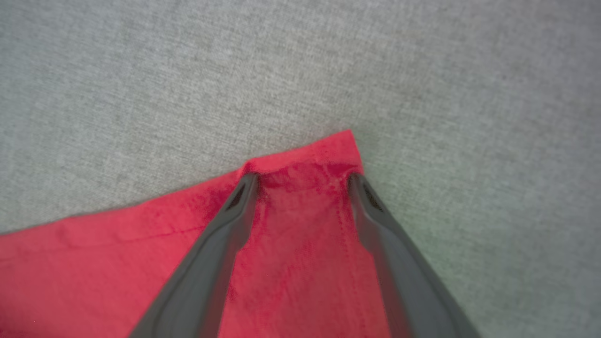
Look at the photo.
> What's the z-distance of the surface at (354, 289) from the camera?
10 centimetres.
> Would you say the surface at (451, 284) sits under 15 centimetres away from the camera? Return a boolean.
True
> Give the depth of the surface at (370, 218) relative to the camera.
8 centimetres.
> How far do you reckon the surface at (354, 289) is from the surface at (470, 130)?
9 centimetres.
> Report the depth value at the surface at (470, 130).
10 centimetres.
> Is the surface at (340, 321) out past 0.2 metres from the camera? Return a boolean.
False
